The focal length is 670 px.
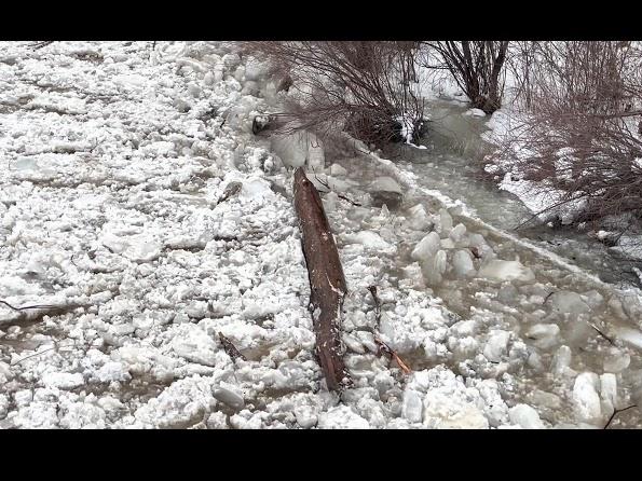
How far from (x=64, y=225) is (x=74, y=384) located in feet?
4.82

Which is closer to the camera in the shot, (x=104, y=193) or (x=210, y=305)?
(x=210, y=305)

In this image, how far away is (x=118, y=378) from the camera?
3.36 meters

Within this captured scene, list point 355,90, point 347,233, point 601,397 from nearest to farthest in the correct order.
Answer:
point 601,397 < point 347,233 < point 355,90

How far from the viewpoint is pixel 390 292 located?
157 inches

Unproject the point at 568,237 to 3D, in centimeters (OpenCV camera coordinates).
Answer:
(172, -2, 464)

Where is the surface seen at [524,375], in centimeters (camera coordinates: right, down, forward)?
(106, 70, 346)

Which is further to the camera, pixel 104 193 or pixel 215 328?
pixel 104 193

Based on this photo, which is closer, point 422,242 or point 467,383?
point 467,383

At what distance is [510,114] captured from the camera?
6.11m

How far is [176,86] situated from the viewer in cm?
639

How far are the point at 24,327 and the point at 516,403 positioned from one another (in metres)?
2.62

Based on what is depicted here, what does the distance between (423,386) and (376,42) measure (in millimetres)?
3272

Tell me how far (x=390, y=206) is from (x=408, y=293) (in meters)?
1.11

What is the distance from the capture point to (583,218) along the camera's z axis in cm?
469

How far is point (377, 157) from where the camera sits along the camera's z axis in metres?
5.63

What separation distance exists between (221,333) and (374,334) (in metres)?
0.84

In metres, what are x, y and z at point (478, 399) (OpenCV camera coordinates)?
(0.76, 0.77, 3.24)

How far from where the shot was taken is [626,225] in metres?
4.56

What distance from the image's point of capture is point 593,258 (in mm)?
4408

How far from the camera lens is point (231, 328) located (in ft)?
12.1

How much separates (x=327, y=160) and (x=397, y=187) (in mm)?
698

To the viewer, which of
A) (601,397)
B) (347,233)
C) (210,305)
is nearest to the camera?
(601,397)
